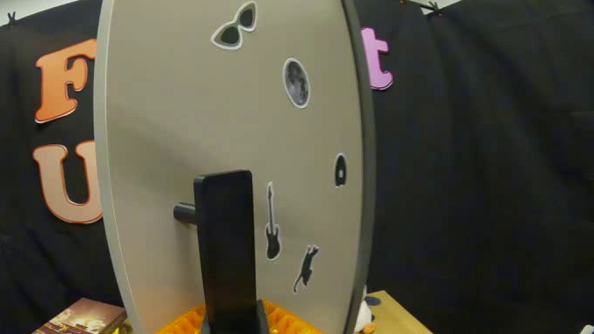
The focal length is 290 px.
> From this vantage point, how far off is the spot at (427, 117)?
(A) 1.041 meters
(B) 1.977 meters
(C) 3.753 meters
(A) 1.041 meters
> The spot at (369, 115) from the spot at (108, 216), distance?
(A) 0.388 meters
(B) 0.191 meters
(A) 0.388 meters
> Is the spot at (398, 265) nearer to the point the photo was taken from than the spot at (108, 216)?
(A) No
(B) Yes
(A) No
> Using depth, how far is the spot at (3, 183) from the spot at (41, 293)?
(A) 0.492 meters
(B) 0.757 meters
(A) 0.492 meters
> How far away from the viewer does the spot at (3, 183) sit?
(A) 0.594 meters
(B) 0.273 meters
(C) 1.291 meters
(A) 0.594 meters
